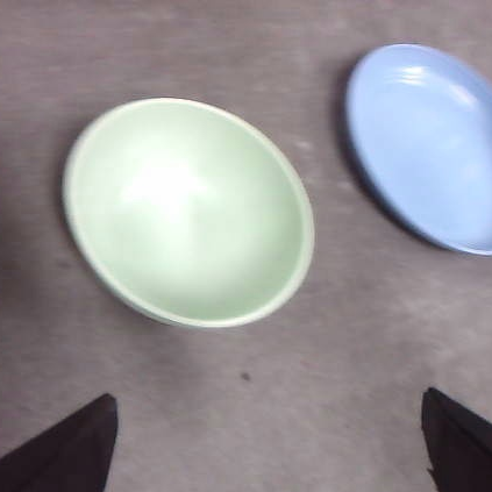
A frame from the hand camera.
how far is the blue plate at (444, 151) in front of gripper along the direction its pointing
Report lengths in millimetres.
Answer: Close to 379 mm.
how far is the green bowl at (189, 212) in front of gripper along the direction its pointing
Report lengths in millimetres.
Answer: Close to 227 mm.
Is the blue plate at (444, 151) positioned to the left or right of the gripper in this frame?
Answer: Right, judging by the image.
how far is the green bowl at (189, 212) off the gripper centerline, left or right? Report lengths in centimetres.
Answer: That's 5.4 cm left.
